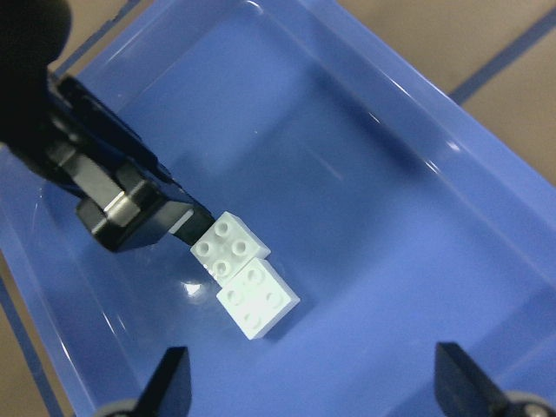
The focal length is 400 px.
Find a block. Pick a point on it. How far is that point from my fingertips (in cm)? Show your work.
Where the fingertips would meet: pixel (309, 353), depth ≈ 16.0 cm
Block: pixel (255, 297), depth ≈ 22.0 cm
Ahead = object depth - fingertip depth = 22.0 - 16.0 = 6.0 cm
Right of the fingertips ≈ -2.5 cm
Down from the fingertips ≈ -0.9 cm
Total distance = √(ahead² + right² + down²) = √(6.0² + (-2.5)² + (-0.9)²) = 6.6 cm
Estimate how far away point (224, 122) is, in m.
0.28
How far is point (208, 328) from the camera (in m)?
0.25
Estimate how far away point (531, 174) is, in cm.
18.2
